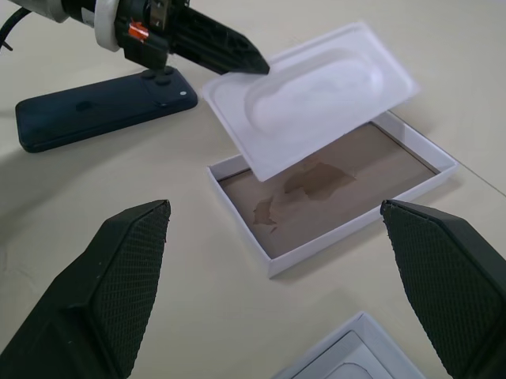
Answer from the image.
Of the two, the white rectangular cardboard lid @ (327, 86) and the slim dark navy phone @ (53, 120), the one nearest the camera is the white rectangular cardboard lid.
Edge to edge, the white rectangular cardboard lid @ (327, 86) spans 78 millimetres.
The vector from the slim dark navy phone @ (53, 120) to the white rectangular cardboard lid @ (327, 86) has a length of 244 millimetres.
